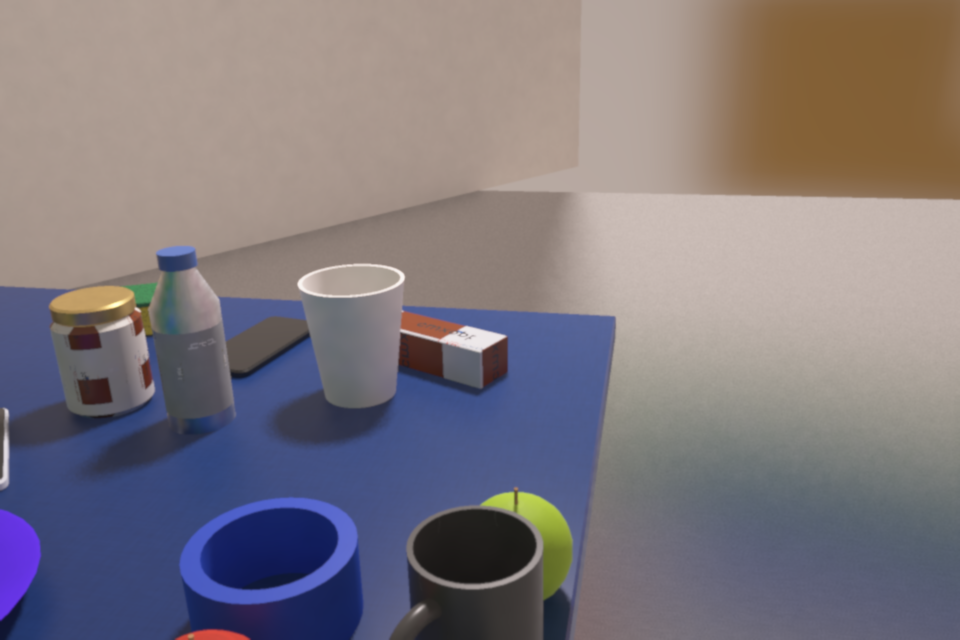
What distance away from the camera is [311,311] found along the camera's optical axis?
69.9cm

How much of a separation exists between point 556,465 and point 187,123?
3.415m

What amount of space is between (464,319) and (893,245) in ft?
11.135

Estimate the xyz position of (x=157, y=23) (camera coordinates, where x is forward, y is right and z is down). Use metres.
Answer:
(3.425, -1.338, -1.230)

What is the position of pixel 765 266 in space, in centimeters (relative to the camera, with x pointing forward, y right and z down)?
(348.2, 120.4, -22.6)

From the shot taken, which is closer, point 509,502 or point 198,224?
point 509,502

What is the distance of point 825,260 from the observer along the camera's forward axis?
11.620 ft

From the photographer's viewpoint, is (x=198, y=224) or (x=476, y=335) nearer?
(x=476, y=335)

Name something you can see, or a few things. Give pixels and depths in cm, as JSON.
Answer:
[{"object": "cup", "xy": [355, 331], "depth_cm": 69.4}, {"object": "bottle", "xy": [190, 346], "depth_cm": 66.4}]

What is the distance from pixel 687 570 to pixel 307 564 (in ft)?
4.199

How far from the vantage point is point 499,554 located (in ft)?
1.452

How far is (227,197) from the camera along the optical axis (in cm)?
383.9

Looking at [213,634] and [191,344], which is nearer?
[213,634]

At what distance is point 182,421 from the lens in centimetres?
68.7

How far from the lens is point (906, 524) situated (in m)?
1.758

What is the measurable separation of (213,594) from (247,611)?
21 mm

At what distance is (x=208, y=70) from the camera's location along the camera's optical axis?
3.631m

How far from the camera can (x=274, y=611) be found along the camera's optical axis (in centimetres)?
42.3
